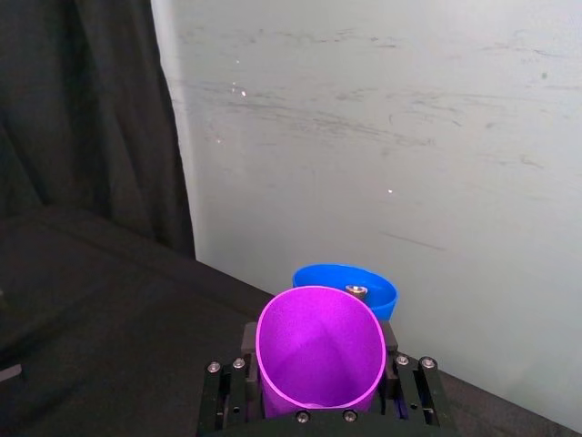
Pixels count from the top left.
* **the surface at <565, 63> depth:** 17.1 inches
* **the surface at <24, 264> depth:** 21.4 inches
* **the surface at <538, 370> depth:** 25.0 inches
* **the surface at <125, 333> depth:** 16.6 inches
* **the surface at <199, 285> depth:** 19.5 inches
